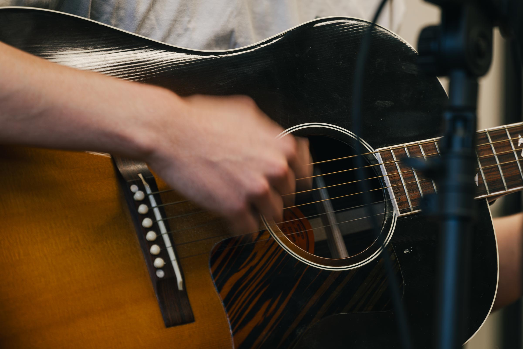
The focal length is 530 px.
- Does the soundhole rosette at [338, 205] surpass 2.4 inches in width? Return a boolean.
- True
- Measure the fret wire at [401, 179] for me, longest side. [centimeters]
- 5.4 centimeters.
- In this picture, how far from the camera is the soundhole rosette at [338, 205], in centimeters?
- 46.3 centimeters.
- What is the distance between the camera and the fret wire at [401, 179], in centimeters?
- 43.1 centimeters.
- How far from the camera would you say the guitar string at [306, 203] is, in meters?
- 0.438 meters.
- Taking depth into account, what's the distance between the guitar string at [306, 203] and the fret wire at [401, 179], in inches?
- 3.2 inches.
